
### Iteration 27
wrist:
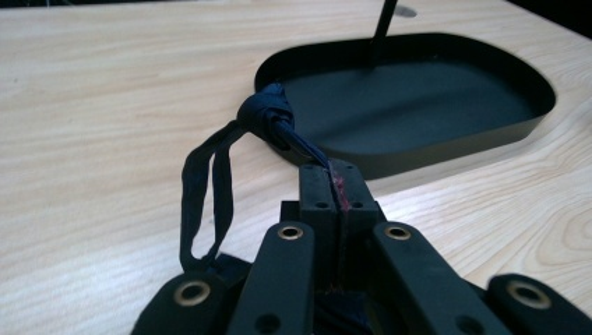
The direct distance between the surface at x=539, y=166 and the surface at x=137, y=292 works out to 0.32m.
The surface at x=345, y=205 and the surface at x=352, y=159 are 0.13m apart.
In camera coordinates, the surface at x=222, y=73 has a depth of 0.30m.

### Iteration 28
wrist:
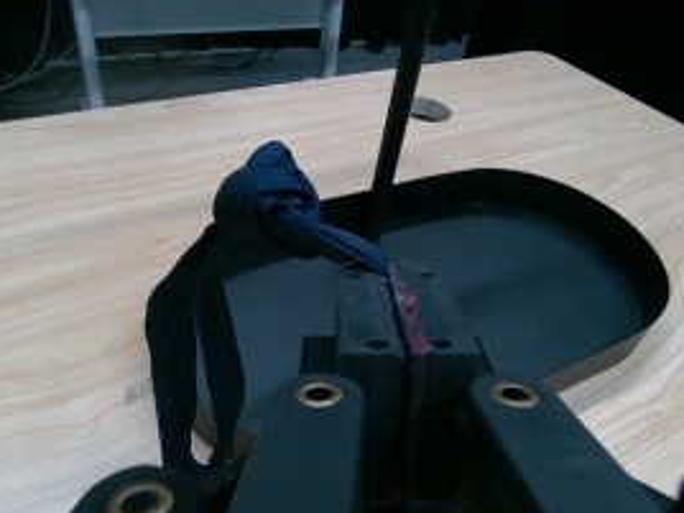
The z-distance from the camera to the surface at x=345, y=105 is 0.50m.
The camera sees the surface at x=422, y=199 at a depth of 0.38m.
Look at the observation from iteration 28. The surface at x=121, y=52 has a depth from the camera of 1.95m.
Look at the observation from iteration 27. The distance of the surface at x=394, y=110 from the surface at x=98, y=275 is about 0.26m.

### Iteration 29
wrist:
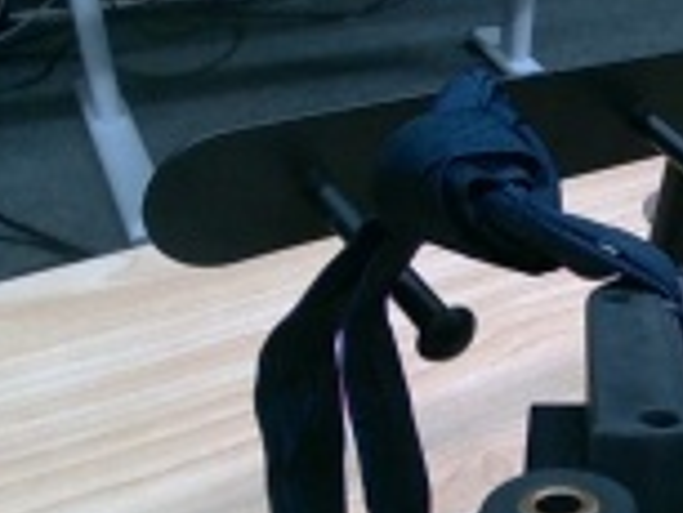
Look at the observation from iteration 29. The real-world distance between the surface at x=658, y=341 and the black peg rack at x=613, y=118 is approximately 0.09m.

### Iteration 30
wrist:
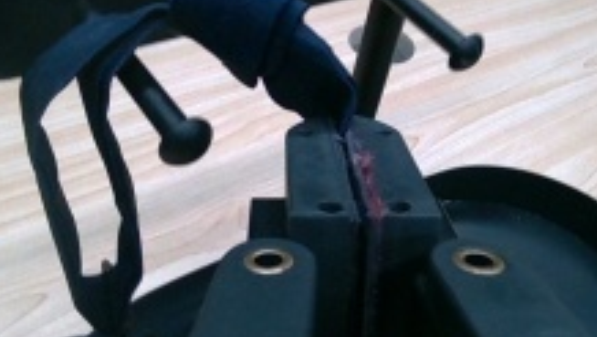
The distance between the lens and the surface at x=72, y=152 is 0.33m.
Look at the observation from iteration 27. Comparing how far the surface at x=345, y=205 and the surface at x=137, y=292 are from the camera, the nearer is the surface at x=345, y=205.

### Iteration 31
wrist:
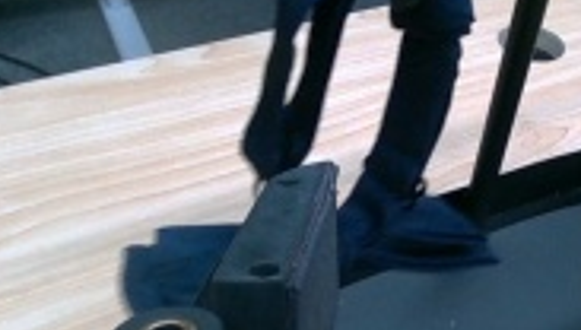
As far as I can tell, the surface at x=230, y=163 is 0.39m from the camera.
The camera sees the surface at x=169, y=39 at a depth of 1.63m.
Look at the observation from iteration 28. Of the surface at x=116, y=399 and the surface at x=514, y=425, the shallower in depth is the surface at x=514, y=425.

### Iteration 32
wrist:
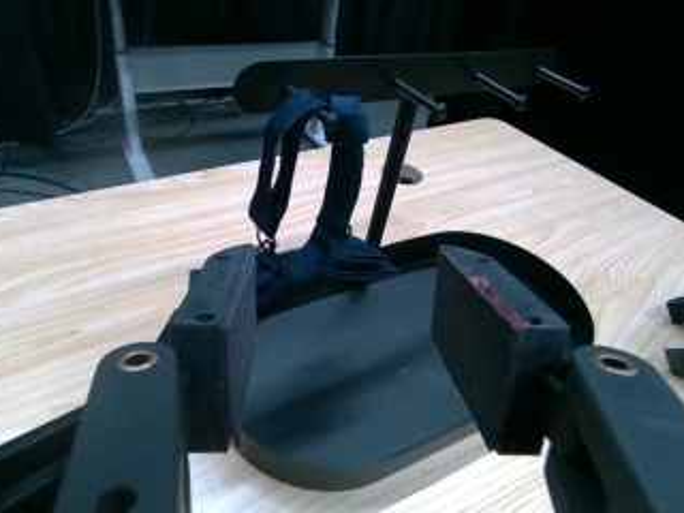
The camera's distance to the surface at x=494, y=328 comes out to 0.08m.
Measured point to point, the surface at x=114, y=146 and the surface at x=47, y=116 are 0.39m apart.
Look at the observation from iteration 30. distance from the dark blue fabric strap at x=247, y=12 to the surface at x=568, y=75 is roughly 0.41m
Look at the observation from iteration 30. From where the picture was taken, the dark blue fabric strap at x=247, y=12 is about 0.09m away.
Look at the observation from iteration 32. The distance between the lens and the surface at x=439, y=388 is 0.33m.
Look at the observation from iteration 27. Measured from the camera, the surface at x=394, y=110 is 0.29m away.
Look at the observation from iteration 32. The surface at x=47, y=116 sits 1.32m from the camera.
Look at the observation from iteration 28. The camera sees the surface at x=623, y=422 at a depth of 0.28m.
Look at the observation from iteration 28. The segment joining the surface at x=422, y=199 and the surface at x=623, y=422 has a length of 0.18m.
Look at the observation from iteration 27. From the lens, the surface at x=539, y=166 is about 0.26m away.
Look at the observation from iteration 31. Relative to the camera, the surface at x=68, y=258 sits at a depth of 0.34m.
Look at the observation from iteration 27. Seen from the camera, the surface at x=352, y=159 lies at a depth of 0.21m.
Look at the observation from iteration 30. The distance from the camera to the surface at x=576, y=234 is 0.33m.
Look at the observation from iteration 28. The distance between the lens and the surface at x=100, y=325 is 0.28m.
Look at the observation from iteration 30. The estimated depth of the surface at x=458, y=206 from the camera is 0.33m.
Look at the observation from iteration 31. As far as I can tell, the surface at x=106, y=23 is 1.71m from the camera.
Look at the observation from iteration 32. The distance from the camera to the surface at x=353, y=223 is 0.47m.
